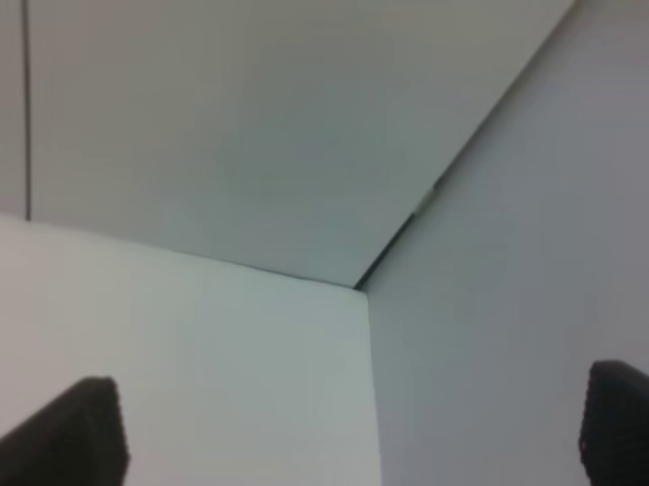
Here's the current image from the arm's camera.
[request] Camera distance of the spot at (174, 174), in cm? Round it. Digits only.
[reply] 65
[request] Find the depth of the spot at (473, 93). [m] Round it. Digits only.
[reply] 0.58
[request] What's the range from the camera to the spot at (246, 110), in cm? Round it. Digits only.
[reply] 59
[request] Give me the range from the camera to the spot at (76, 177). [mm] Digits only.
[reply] 652
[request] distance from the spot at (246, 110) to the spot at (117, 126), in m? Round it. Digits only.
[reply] 0.13
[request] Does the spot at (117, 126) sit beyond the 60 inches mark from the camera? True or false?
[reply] False
